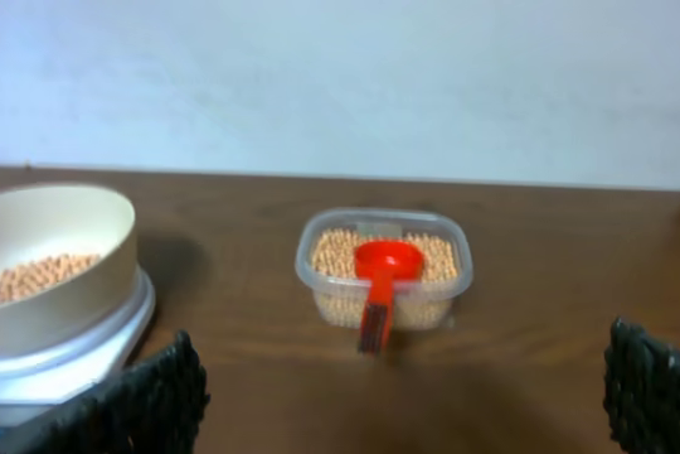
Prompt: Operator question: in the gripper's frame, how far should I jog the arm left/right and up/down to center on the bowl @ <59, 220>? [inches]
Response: 12.4 inches to the left / 3.2 inches down.

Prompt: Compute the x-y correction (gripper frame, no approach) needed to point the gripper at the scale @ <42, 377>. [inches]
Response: 10.5 inches to the left / 6.3 inches down.

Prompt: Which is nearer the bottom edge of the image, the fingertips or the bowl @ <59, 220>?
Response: The fingertips.

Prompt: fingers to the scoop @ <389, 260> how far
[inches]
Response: Approximately 11.5 inches.

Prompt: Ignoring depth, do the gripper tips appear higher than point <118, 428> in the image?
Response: Yes.

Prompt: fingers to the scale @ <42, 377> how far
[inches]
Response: Approximately 13.6 inches.

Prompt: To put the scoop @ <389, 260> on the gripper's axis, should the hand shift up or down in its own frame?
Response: Down.

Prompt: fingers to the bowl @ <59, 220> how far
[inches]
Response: Approximately 16.6 inches.

